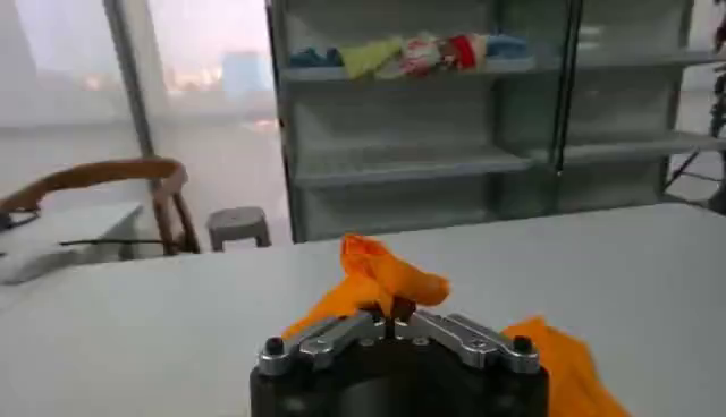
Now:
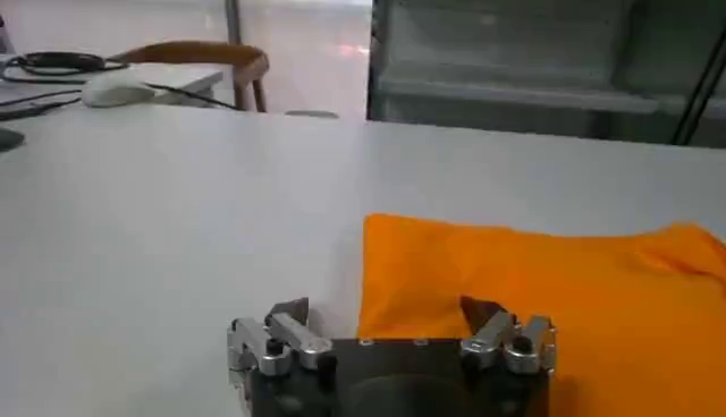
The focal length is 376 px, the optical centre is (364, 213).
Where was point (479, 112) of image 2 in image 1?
[391, 185]
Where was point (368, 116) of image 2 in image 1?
[290, 213]
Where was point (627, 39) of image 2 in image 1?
[495, 108]
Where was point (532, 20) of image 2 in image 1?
[418, 103]
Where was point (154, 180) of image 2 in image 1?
[97, 370]
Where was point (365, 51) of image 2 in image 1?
[277, 143]
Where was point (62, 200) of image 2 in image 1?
out of view
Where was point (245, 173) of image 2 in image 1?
[185, 339]
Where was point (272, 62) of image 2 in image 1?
[188, 172]
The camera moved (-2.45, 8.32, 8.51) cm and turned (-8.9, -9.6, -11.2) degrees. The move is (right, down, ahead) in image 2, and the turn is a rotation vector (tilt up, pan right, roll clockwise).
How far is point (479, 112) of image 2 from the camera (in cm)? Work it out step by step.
Same point in image 1: (391, 185)
Lens distortion: small
Without the rotation = (391, 185) rotated by (8.9, 9.6, 11.2) degrees = (468, 136)
Parallax in y = 136 - 112 = 24 px
Pixels from centre = 136 - 213 = -77 px
Depth = (focal length · move down - pixels from centre · move ahead) / parallax = (376 · 8.32 - (-77) · 8.51) / 24 = (3128.32 - (-655.27)) / 24 = 3783.59 / 24 = 157.6 cm
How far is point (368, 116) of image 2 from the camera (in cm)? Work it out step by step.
Same point in image 1: (290, 213)
Lens distortion: small
Without the rotation = (290, 213) rotated by (8.9, 9.6, 11.2) degrees = (360, 147)
Parallax in y = 147 - 116 = 31 px
Pixels from centre = 147 - 213 = -66 px
Depth = (focal length · move down - pixels from centre · move ahead) / parallax = (376 · 8.32 - (-66) · 8.51) / 31 = (3128.32 - (-561.66)) / 31 = 3689.98 / 31 = 119.0 cm
